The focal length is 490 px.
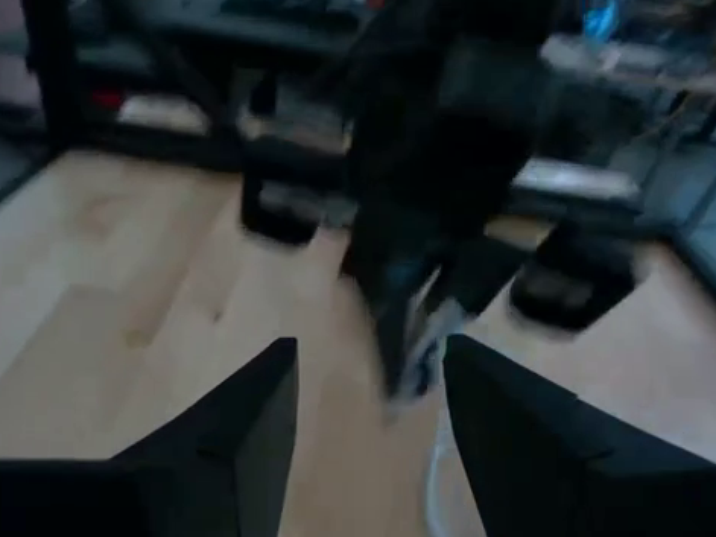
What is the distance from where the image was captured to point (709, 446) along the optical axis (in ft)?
1.208

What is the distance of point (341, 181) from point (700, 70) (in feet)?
9.474

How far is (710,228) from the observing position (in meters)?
2.690

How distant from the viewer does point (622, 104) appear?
2782mm

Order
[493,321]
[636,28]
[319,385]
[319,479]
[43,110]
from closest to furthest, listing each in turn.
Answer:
[319,479]
[319,385]
[493,321]
[43,110]
[636,28]

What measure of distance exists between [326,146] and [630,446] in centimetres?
18.5

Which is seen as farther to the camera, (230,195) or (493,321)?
(230,195)

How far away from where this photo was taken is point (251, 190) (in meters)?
0.232

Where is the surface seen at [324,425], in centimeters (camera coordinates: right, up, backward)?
(-2.2, -10.2, -32.1)

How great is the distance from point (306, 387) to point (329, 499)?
0.266 ft

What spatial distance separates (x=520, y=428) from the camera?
7.3cm

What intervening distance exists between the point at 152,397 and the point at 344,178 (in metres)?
0.196

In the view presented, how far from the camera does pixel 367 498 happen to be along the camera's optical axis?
0.941 ft

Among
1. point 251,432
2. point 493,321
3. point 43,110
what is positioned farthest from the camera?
point 43,110

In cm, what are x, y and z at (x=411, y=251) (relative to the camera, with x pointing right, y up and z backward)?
(2.2, 0.7, -20.8)

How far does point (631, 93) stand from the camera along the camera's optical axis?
2703 mm

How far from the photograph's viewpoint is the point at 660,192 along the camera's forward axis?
2.823 metres

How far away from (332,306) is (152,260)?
0.161m

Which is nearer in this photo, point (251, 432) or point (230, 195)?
point (251, 432)

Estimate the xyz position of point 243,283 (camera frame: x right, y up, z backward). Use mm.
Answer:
(-98, -13, -417)

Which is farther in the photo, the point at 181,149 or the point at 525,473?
the point at 181,149

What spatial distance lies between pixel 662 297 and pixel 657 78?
2.123 m

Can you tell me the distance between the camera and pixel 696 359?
0.444 m
